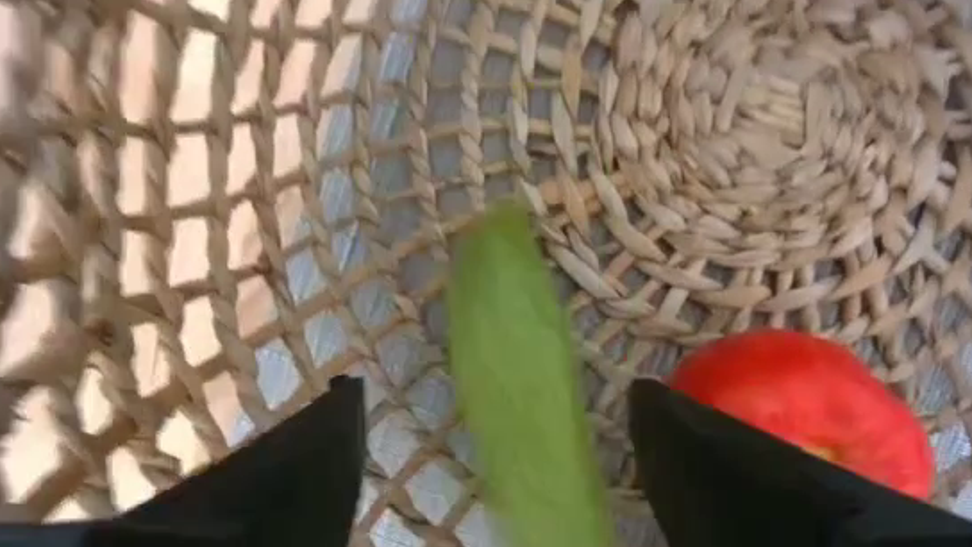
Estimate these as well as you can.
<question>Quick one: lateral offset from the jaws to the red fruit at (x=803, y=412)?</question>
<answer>Should be 9.0 cm to the right.</answer>
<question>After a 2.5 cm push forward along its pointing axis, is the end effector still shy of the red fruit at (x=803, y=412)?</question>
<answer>Yes.</answer>
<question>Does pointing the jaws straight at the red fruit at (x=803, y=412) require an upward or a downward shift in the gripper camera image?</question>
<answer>It's down.</answer>
